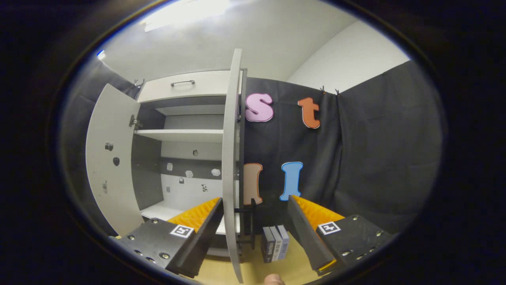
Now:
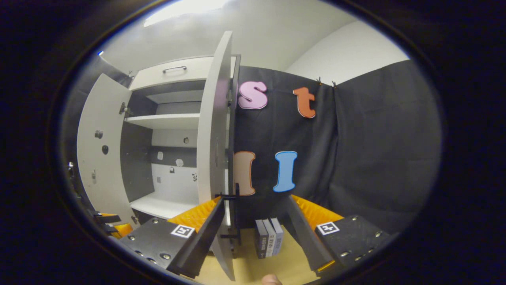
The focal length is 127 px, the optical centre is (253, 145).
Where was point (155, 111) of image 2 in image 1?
[163, 122]
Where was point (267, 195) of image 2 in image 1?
[274, 204]
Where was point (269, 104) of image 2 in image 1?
[275, 116]
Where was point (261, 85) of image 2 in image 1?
[267, 97]
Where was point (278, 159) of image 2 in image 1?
[284, 169]
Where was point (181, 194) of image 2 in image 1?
[190, 203]
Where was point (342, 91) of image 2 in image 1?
[346, 99]
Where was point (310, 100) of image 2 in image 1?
[315, 110]
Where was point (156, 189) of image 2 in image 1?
[166, 198]
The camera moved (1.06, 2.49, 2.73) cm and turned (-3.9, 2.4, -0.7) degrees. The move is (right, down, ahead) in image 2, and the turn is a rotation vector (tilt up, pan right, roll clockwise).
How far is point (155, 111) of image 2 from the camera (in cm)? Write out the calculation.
In image 1: (163, 122)
Lens distortion: too large to triangulate
Depth ≈ 55.6 cm
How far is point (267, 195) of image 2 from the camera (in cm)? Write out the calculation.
In image 1: (274, 204)
Lens distortion: too large to triangulate
Depth ≈ 68.4 cm
